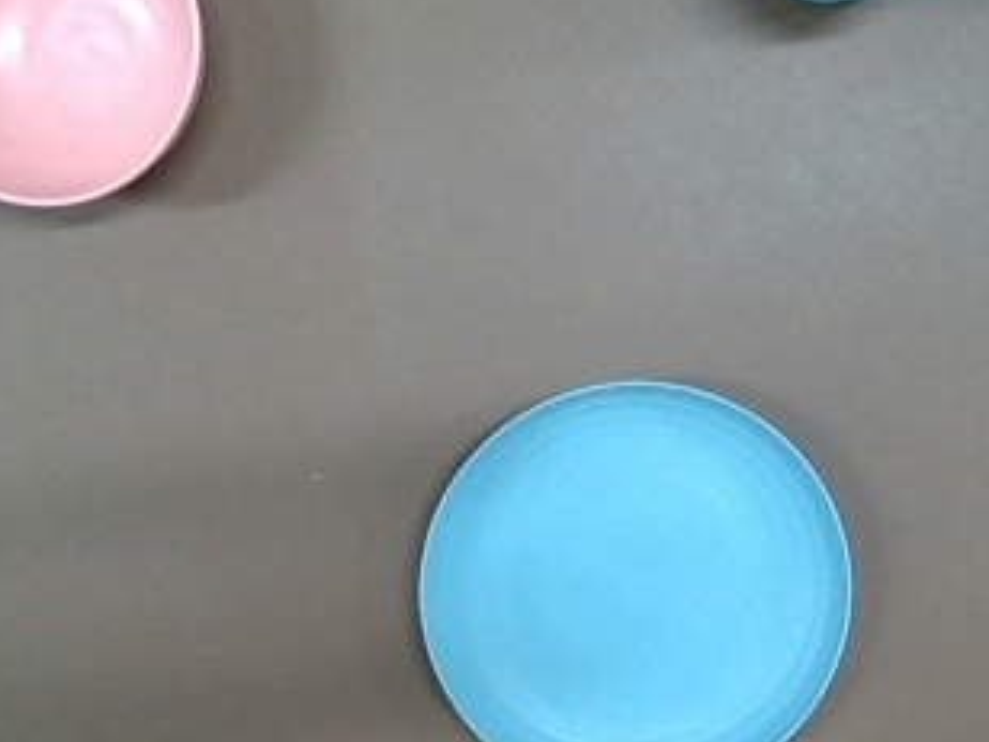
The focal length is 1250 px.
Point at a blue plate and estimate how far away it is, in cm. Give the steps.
Position in the image: (634, 589)
Endpoints: (422, 591), (849, 591)
Size in the image = 849 - 422 = 427 px
Actual size ≈ 20.0 cm
Distance = focal length · actual size / size in the image = 1250 · 20.0 / 427 = 58.5 cm
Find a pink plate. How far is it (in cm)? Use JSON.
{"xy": [27, 17], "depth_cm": 53.7}
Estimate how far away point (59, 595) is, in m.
0.603
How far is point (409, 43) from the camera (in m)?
0.549
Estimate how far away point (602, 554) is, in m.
0.590
